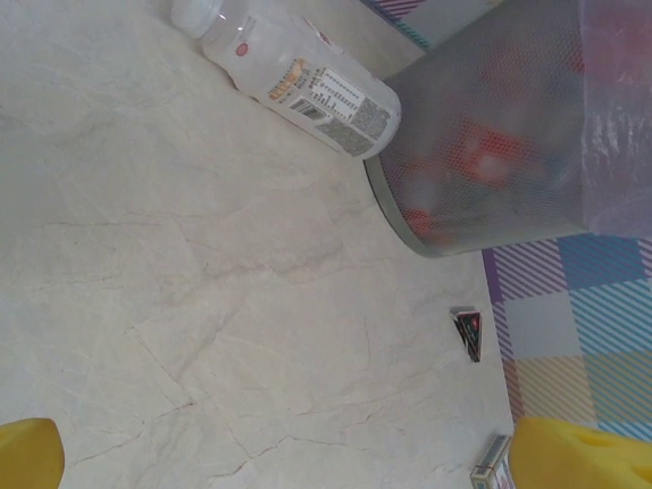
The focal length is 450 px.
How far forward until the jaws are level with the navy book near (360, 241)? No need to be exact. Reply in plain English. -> I can't tell, because I don't see any navy book.
Sideways distance, fingertips to the translucent grey-purple bin near (516, 137)? No need to be exact. Reply in plain English. -> Seen from the wrist camera, the translucent grey-purple bin near (516, 137) is offset from the fingertips by 183 mm to the right.
